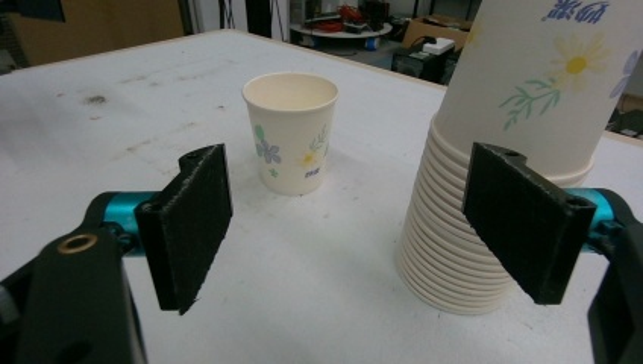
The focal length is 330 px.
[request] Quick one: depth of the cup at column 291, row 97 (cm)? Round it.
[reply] 27cm.
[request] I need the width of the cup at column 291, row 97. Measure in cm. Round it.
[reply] 6cm.
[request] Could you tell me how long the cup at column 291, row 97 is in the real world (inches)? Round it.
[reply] 4in.
